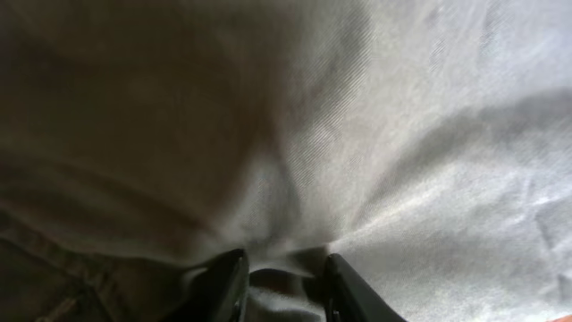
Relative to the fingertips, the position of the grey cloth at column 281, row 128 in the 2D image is higher.
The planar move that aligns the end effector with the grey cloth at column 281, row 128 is 1 mm left and 45 mm up.
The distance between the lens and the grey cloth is 82 mm.
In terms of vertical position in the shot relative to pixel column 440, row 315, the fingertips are further up.
